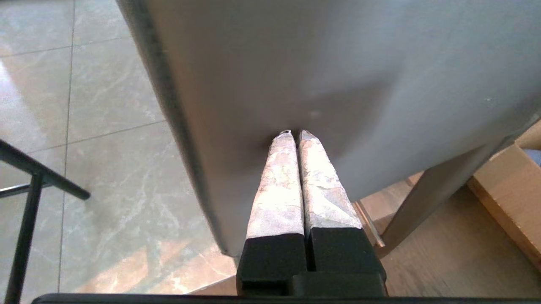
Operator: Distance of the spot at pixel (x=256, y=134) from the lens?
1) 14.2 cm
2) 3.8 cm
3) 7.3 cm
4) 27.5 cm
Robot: 1) 14.2 cm
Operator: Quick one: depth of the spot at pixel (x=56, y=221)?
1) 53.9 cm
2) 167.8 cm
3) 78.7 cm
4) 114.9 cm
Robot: 3) 78.7 cm
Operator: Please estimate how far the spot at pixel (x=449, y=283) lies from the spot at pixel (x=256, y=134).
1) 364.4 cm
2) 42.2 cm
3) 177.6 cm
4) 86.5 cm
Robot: 4) 86.5 cm
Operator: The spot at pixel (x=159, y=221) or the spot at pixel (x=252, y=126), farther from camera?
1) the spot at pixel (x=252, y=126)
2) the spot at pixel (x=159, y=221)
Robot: 2) the spot at pixel (x=159, y=221)
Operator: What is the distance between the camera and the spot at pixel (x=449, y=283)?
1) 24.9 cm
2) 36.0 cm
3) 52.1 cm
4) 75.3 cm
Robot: 4) 75.3 cm
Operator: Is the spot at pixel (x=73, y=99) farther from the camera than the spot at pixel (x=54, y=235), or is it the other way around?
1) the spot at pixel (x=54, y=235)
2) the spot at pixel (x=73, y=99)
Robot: 2) the spot at pixel (x=73, y=99)
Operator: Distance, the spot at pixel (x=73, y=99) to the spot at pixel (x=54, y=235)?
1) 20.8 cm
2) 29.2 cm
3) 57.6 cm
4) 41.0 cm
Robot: 3) 57.6 cm
